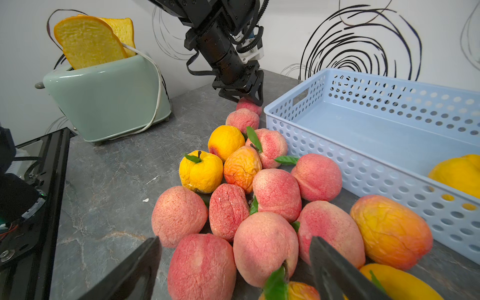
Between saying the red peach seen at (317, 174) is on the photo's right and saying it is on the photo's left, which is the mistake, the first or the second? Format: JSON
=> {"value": "the second"}
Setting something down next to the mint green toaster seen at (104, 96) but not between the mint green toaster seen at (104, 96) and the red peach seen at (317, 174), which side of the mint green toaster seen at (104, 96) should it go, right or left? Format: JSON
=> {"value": "left"}
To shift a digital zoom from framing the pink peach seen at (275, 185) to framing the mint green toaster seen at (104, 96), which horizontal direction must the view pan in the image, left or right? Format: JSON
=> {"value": "left"}
